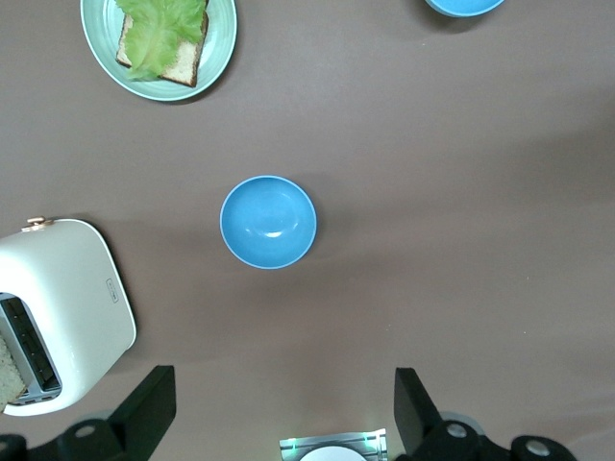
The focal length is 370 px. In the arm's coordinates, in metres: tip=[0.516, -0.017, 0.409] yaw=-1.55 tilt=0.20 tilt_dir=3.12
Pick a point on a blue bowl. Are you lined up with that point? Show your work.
Blue bowl: pixel (267, 216)
Where the gripper would land: (305, 201)
Error right in the image ≈ -0.057 m
Error up in the image ≈ -0.026 m
Image right, in the arm's axes = (cos(yaw), sin(yaw)) = (cos(-1.55), sin(-1.55)) = (0.021, -1.000)
Image up, in the arm's axes = (-sin(yaw), cos(yaw)) = (1.000, 0.021)
Move = error right × image right + error up × image up = -0.057 × (0.021, -1.000) + (-0.026) × (1.000, 0.021) = (-0.027, 0.056) m
New position = tip + move = (0.516, -0.017) + (-0.027, 0.056) = (0.489, 0.039) m
Distance to move = √((-0.027)² + 0.056²) = 0.062 m
Lined up (within 0.02 m)? 0.062 ≥ 0.02, so no
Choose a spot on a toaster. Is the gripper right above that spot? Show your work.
Toaster: pixel (67, 321)
Where the gripper would land: (305, 201)
Error right in the image ≈ -0.294 m
Error up in the image ≈ -0.121 m
Image right, in the arm's axes = (cos(yaw), sin(yaw)) = (cos(-1.55), sin(-1.55)) = (0.021, -1.000)
Image up, in the arm's axes = (-sin(yaw), cos(yaw)) = (1.000, 0.021)
Move = error right × image right + error up × image up = -0.294 × (0.021, -1.000) + (-0.121) × (1.000, 0.021) = (-0.127, 0.291) m
New position = tip + move = (0.516, -0.017) + (-0.127, 0.291) = (0.389, 0.274) m
Distance to move = √((-0.127)² + 0.291²) = 0.318 m
Lined up (within 0.02 m)? 0.318 ≥ 0.02, so no
